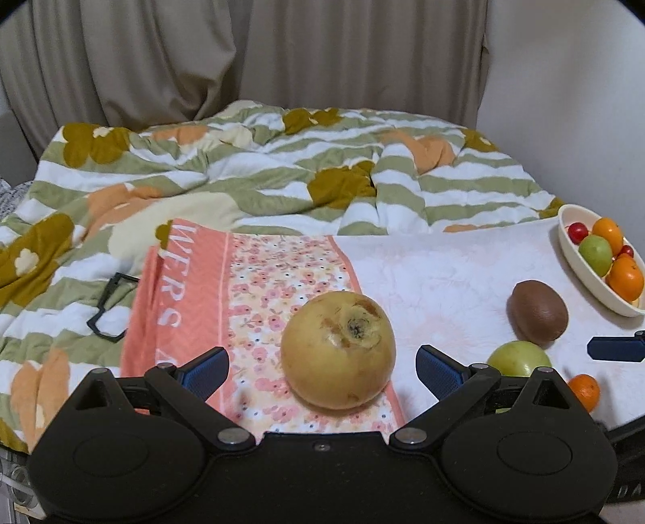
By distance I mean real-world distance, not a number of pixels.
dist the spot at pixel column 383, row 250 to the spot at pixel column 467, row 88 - 1.329 metres
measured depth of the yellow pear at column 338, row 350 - 0.152 metres
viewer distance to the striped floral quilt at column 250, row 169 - 0.693 metres
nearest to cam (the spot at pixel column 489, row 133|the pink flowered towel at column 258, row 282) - the pink flowered towel at column 258, row 282
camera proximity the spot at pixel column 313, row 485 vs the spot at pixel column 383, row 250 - the spot at pixel column 313, row 485
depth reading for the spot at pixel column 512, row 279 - 0.263 metres
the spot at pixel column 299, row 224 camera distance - 0.591 metres
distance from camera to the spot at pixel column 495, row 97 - 0.984 metres
